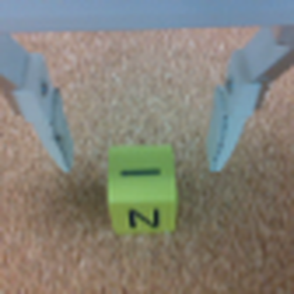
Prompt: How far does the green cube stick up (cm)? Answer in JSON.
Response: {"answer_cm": 3.6}

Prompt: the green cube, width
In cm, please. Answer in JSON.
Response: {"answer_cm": 3.2}

